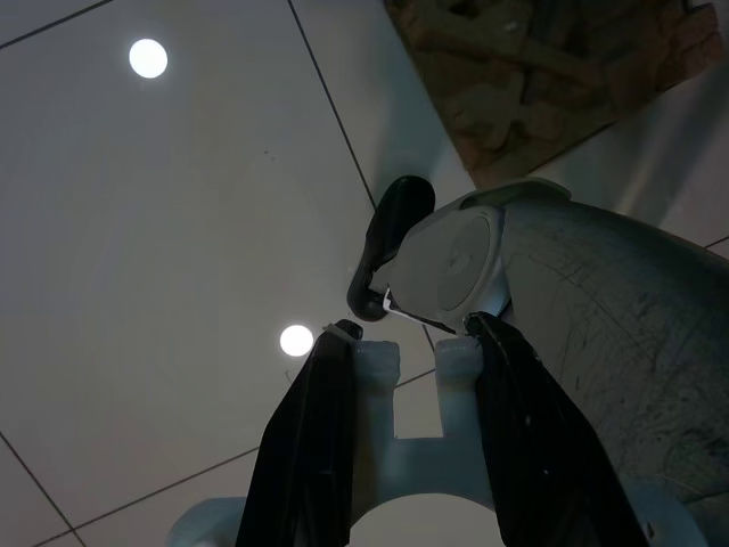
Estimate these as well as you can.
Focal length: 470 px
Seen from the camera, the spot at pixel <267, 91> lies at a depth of 56.4 cm.
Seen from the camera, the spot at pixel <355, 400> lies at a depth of 9.0 cm.
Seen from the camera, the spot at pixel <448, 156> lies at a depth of 61.0 cm.
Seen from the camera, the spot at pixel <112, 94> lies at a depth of 54.6 cm.
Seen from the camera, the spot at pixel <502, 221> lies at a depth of 23.0 cm.
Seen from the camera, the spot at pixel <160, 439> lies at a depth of 65.1 cm.
